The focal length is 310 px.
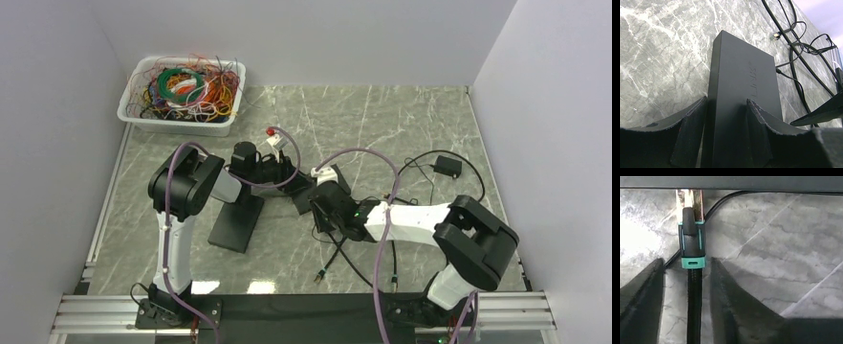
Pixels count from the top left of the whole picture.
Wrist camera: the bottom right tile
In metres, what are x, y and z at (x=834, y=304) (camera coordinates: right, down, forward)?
(0.051, 0.022, 0.165)

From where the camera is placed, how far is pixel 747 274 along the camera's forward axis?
0.161 meters

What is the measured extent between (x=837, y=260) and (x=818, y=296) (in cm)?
2.0

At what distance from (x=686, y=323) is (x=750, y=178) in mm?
85

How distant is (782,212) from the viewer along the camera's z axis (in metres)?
0.153

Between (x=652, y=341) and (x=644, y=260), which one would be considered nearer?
(x=652, y=341)

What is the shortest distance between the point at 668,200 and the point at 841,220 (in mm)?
85

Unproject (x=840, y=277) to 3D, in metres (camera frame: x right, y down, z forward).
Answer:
(0.053, 0.008, 0.161)

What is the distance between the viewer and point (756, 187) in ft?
0.423

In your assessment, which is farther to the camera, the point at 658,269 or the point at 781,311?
the point at 781,311

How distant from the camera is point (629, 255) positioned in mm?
158

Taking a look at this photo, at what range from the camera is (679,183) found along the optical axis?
128mm

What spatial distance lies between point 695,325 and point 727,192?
6.9 cm

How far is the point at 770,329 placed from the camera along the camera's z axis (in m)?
0.072

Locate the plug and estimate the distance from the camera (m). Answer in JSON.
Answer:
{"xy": [692, 239], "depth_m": 0.142}

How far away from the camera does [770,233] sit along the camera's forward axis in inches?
6.13

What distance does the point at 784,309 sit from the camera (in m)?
0.166

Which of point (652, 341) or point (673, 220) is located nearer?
point (652, 341)
